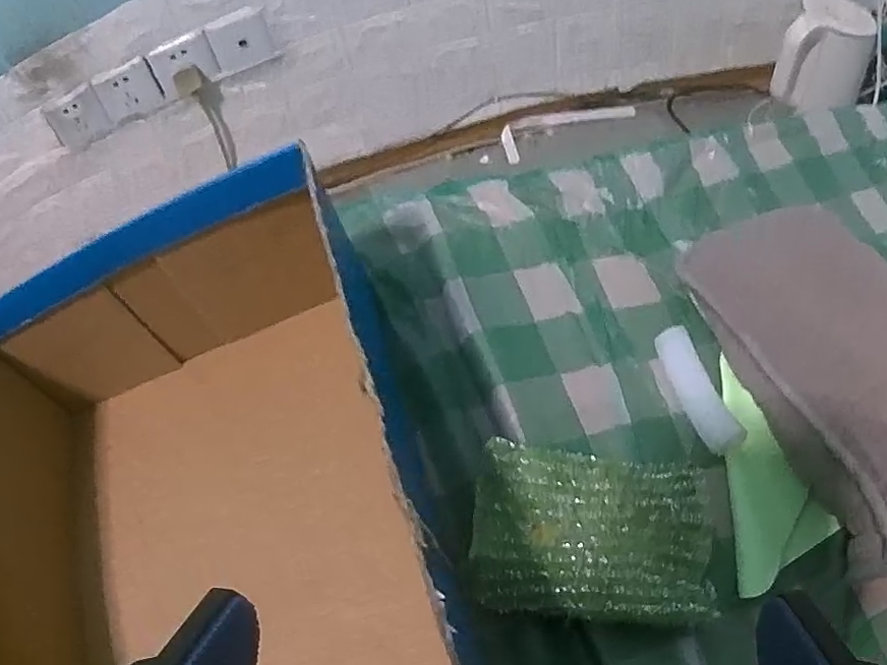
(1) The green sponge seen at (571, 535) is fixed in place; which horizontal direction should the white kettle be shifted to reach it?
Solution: Left.
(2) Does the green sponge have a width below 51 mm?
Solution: No.
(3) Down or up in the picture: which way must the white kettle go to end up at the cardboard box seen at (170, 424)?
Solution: Down.
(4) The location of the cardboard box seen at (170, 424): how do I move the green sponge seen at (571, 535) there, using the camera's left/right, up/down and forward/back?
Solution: 223 mm to the left, then 44 mm up, then 74 mm forward.
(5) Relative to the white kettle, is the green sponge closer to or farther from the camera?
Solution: Closer.
